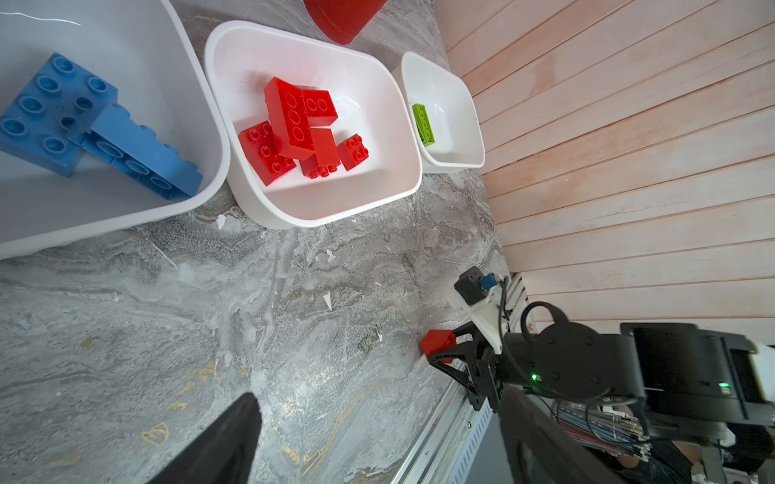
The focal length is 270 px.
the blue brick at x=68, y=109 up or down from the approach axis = up
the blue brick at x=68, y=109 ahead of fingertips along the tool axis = 126 millimetres
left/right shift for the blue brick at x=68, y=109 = left 195 millimetres
